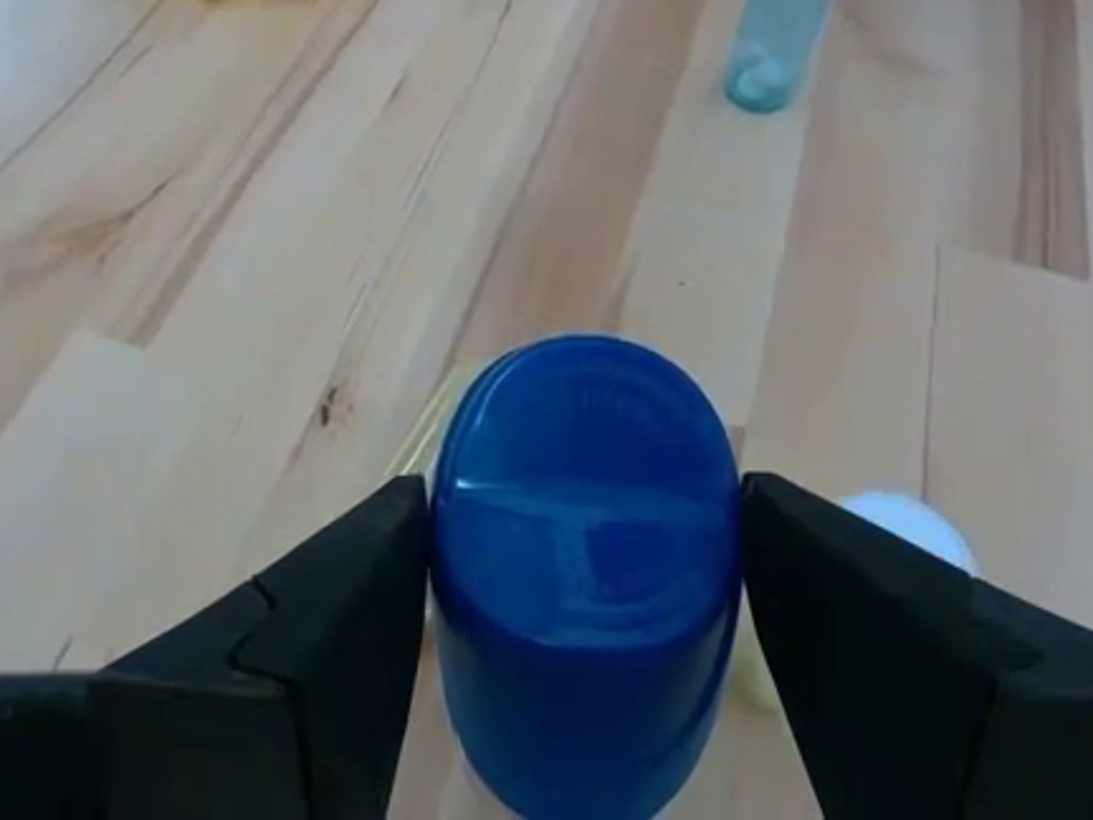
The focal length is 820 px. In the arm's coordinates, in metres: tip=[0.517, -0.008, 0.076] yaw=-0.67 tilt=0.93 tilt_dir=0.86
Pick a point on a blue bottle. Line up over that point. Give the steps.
Blue bottle: at (580, 552)
Where the gripper would land: (582, 515)
Error right in the picture ~ -0.002 m
Error up in the picture ~ -0.010 m
Picture right, in the arm's axes = (cos(yaw), sin(yaw)) = (cos(-0.67), sin(-0.67)) = (0.784, -0.621)
Picture up, in the arm's axes = (-sin(yaw), cos(yaw)) = (0.621, 0.784)
Move = error right * picture right + error up * picture up = -0.002 * (0.784, -0.621) + (-0.010) * (0.621, 0.784) = (-0.008, -0.007) m
Goal = tip + move = (0.517, -0.008) + (-0.008, -0.007) = (0.509, -0.015) m
Distance to move = sqrt((-0.008)**2 + (-0.007)**2) = 0.011 m
Lined up already (within 0.02 m)? 0.011 < 0.02, so yes
